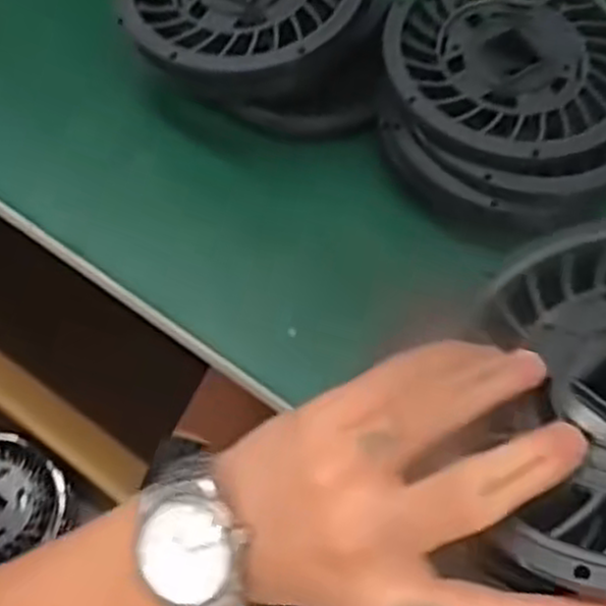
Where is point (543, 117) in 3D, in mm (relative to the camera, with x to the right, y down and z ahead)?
(123, -95, 390)

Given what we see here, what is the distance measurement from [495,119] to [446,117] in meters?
0.025

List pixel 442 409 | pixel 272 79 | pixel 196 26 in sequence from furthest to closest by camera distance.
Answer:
1. pixel 272 79
2. pixel 196 26
3. pixel 442 409

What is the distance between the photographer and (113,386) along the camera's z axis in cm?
105.6

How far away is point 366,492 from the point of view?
239 millimetres

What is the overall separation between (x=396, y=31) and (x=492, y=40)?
0.054 m

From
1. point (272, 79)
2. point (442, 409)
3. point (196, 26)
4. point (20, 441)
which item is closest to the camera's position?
point (442, 409)

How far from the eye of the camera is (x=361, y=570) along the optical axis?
241 millimetres

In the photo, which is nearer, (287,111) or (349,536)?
(349,536)

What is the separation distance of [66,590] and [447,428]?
0.171m

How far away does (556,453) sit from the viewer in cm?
22.6

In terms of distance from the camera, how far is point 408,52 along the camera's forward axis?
403 millimetres

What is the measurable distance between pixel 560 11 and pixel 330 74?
0.437 feet

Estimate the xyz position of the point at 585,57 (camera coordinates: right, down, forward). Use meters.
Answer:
(0.152, -0.132, 0.406)

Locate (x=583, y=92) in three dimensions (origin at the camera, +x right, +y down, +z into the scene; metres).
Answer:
(0.146, -0.110, 0.397)

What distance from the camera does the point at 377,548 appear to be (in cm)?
23.7

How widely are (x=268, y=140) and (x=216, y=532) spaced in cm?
26.3

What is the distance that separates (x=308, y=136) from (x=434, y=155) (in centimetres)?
9.5

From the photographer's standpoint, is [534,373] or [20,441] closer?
[534,373]

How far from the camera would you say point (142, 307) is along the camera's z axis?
0.425 meters

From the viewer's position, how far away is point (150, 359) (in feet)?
3.462

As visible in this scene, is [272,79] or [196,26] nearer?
[196,26]

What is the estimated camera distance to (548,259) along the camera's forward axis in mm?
286
